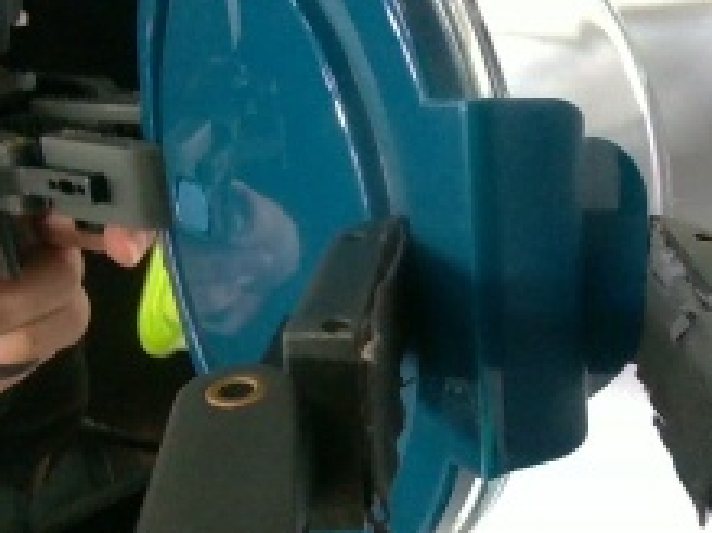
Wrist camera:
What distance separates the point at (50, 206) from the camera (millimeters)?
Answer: 222
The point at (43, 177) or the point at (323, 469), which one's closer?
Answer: point at (323, 469)
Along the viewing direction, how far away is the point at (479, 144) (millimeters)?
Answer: 84
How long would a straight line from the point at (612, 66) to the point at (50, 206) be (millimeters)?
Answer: 166
